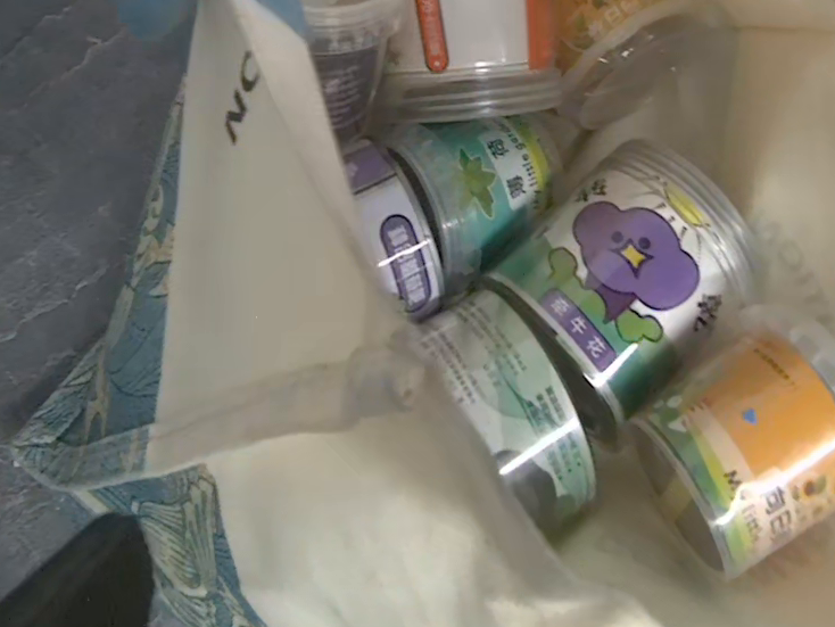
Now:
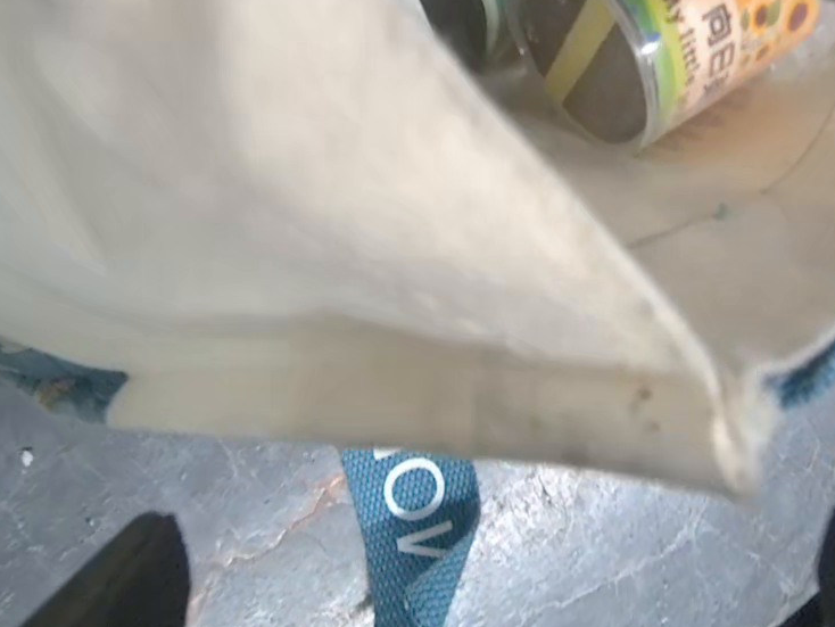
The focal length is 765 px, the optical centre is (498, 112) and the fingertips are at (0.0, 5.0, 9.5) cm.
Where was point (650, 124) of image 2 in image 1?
[728, 569]
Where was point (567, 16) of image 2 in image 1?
[665, 475]
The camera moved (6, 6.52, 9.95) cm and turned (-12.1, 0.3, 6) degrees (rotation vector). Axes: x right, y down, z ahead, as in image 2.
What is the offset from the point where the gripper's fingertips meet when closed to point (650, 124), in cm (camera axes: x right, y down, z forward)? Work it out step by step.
In image 1: (728, 569)
Lens distortion: small, but non-square pixels can throw off triangulation
Depth: about 16.2 cm
Right of the camera = (x - centre x) * depth / focal length = (650 - 498) * 16.2 / 765 = 3.2 cm
Down from the camera = (y - centre y) * depth / focal length = (124 - 112) * 16.2 / 765 = 0.3 cm
From the fingertips = (right, down, depth) - fingertips = (3.2, 0.3, 16.2) - (0.0, 5.0, 9.5) = (3.2, -4.7, 6.7) cm
Between the fingers? no
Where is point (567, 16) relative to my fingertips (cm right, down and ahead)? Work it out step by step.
In image 1: (665, 475)
Lens distortion: small, but non-square pixels can throw off triangulation
Depth: about 16.4 cm
Right of the camera: about 1.5 cm
Down from the camera: about -1.9 cm
From the fingertips = (right, down, depth) - fingertips = (1.5, -1.9, 16.4) - (0.0, 5.0, 9.5) = (1.5, -6.9, 6.9) cm
Between the fingers? no
